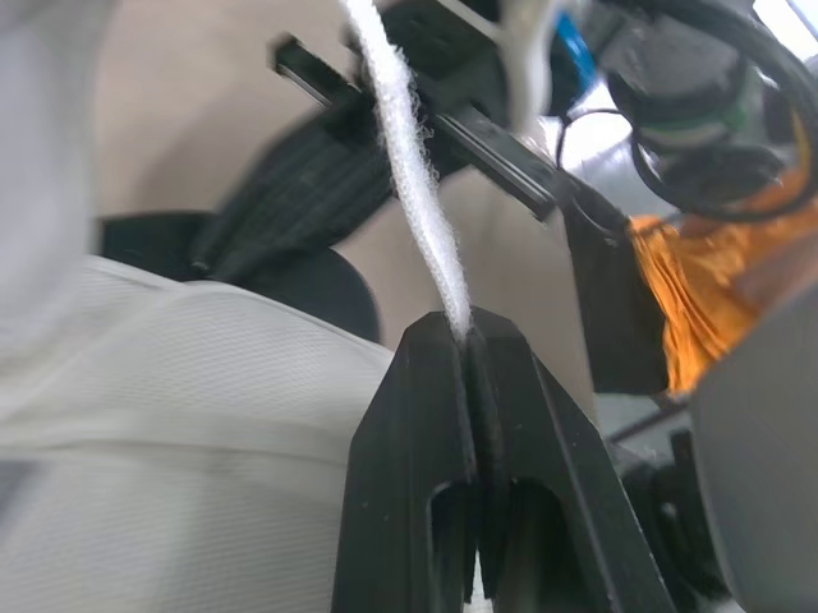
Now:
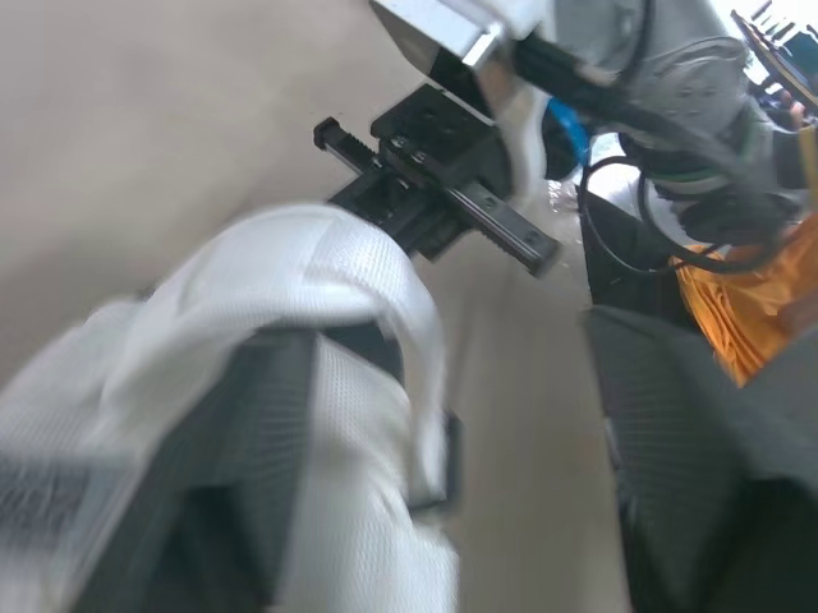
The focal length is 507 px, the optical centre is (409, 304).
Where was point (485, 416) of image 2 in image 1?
hidden
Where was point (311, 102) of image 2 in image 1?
[265, 30]
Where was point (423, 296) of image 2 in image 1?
[428, 231]
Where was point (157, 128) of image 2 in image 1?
[72, 38]
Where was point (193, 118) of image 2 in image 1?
[119, 32]
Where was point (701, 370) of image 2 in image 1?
on the gripper
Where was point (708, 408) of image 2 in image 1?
on the gripper
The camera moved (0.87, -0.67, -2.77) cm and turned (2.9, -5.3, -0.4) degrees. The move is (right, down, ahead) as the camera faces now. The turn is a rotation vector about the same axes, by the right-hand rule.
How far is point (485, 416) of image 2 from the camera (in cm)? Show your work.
In image 1: hidden, so can't triangulate
Depth ~ 21.6 cm
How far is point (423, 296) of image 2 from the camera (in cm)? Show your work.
In image 1: (428, 231)
Lens distortion: small
Without the rotation = (428, 231) rotated by (-2.9, 5.3, 0.4) degrees = (475, 257)
Shift in x = 475 - 423 = 52 px
Pixels from centre = 475 - 409 = 66 px
Depth = (focal length * move right - pixels from centre * move ahead) / shift = (507 * 0.87 - 66 * (-2.77)) / 52 = (441.09 - (-182.82)) / 52 = 623.91 / 52 = 12.0 cm
